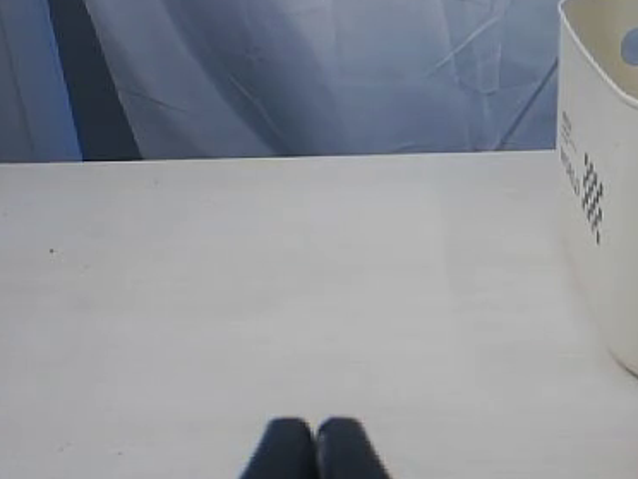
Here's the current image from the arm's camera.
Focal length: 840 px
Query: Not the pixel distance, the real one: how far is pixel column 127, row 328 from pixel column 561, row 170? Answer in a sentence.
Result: As the crow flies, pixel column 127, row 328 to pixel column 561, row 170 is 28.4 cm.
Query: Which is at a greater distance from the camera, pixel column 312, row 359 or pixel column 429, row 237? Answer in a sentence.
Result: Of pixel column 312, row 359 and pixel column 429, row 237, the camera is farther from pixel column 429, row 237.
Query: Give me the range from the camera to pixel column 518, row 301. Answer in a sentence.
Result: The distance between the camera and pixel column 518, row 301 comes out to 51.1 cm.
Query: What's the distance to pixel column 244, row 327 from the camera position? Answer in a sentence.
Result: From where the picture was taken, pixel column 244, row 327 is about 50.0 cm away.
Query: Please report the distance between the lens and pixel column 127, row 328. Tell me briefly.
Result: The depth at pixel column 127, row 328 is 50.4 cm.
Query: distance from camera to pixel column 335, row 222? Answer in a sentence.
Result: Pixel column 335, row 222 appears at a camera distance of 61.3 cm.
